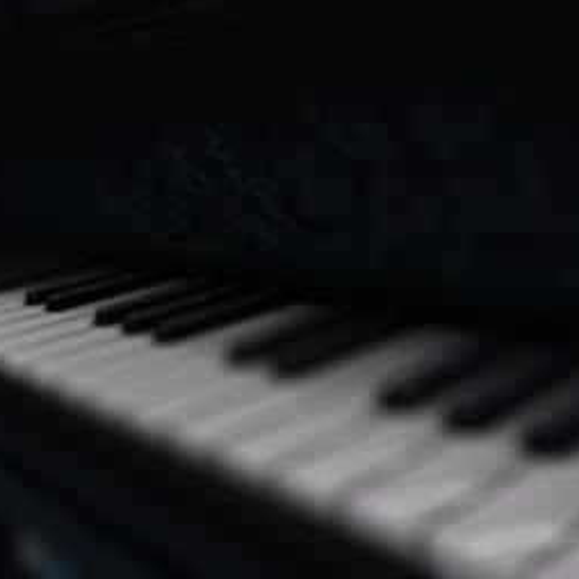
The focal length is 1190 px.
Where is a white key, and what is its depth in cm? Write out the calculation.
Location: (315, 404)
Edges: (213, 452), (454, 336)
Apparent span = sqrt((454 - 213)^2 + (452 - 336)^2) = 267 px
Real span ≈ 13.0 cm
Distance = focal length * real span / apparent span = 1190 * 13.0 / 267 = 57.9 cm
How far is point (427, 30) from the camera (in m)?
0.671
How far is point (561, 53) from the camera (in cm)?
61.2
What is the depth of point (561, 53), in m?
0.612
